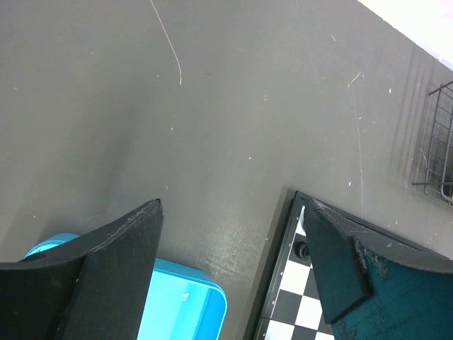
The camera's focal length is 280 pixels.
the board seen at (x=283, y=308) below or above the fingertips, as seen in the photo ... Below.
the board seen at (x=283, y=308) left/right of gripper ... Right.
